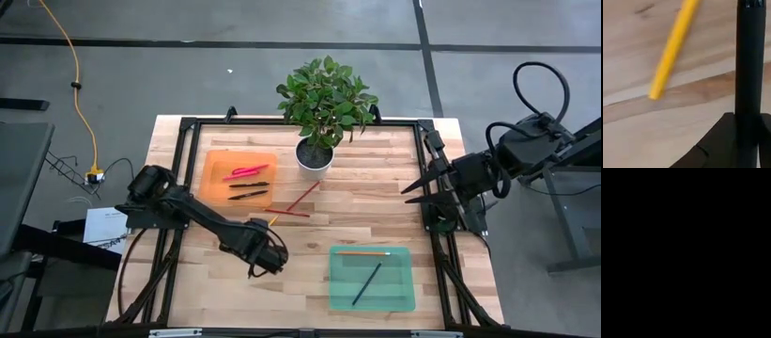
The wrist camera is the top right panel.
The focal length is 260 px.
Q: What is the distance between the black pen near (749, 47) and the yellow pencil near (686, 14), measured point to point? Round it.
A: 3 inches
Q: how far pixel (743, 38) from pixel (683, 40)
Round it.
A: 3 inches
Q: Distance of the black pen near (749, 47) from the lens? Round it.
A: 3 inches
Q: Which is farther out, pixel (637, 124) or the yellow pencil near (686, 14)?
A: pixel (637, 124)
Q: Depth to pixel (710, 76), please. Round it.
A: 7 inches
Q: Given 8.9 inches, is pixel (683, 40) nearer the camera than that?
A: yep
